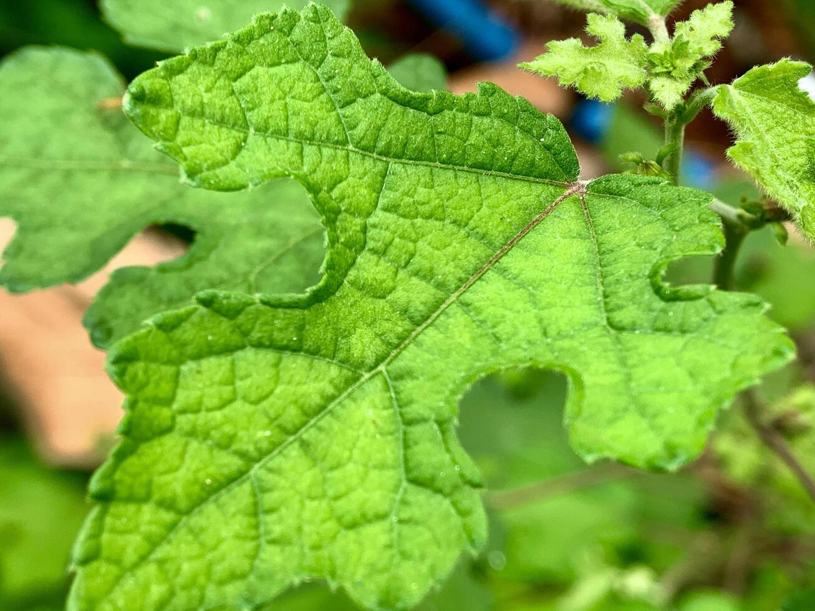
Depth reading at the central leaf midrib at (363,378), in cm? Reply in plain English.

Approximately 11.3 cm.

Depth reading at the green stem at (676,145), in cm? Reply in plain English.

Approximately 11.9 cm.

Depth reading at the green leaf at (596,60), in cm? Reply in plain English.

Approximately 11.6 cm.

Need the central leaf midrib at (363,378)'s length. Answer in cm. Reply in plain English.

Around 6.2 cm long.

